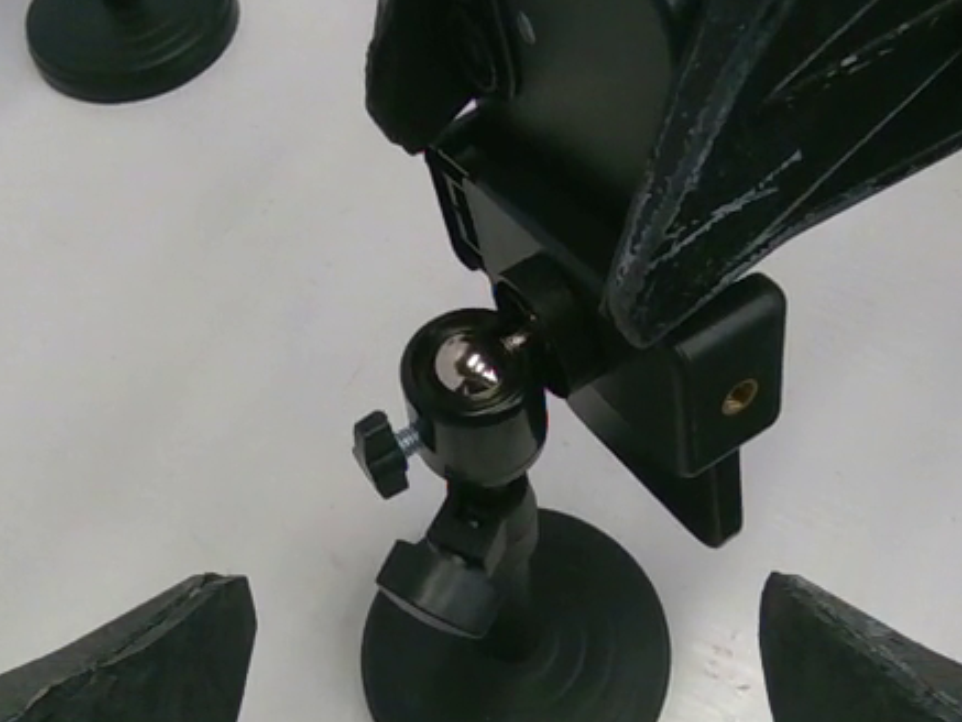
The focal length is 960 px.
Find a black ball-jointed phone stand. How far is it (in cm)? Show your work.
Pixel: (130, 20)
Endpoints: (27, 23), (236, 23)
Span in pixels = 236 - 27 = 209 px
Real span: about 11.6 cm
Distance from the camera = focal length * real span / span in pixels = 960 * 11.6 / 209 = 53.3 cm
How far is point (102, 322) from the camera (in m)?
0.440
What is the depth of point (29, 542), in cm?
39.4
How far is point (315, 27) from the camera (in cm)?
51.3
